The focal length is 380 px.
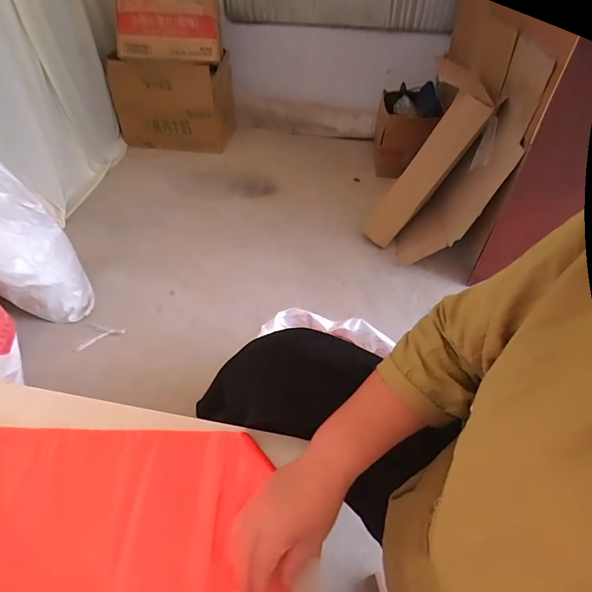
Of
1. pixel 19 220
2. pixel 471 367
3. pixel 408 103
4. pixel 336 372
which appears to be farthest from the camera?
pixel 408 103

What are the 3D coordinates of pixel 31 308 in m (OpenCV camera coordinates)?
(-0.777, 0.035, 1.128)

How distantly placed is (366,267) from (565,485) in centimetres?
115.4

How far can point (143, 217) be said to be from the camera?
5.025ft

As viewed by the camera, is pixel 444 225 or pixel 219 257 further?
pixel 219 257

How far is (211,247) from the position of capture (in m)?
1.425

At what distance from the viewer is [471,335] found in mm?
383

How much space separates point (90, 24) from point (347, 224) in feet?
4.758

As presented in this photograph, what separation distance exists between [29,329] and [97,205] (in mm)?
650

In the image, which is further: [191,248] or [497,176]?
[191,248]

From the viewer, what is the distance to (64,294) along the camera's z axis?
3.753 feet

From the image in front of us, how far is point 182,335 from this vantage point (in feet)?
4.058

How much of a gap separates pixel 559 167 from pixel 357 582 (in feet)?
3.466

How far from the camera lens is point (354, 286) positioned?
1.374 meters

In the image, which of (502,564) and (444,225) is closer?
(502,564)

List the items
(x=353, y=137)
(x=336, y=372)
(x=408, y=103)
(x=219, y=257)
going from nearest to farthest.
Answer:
(x=336, y=372) < (x=219, y=257) < (x=408, y=103) < (x=353, y=137)

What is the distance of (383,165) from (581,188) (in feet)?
2.797

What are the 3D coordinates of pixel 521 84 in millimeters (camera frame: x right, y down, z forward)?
(585, -550, 998)

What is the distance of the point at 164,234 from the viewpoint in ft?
4.608

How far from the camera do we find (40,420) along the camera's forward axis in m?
0.519

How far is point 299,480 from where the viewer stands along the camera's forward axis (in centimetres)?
38.8

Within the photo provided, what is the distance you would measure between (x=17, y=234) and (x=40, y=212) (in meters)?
0.081

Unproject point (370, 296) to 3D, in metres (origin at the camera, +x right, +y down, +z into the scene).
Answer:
(0.269, 0.001, 1.383)
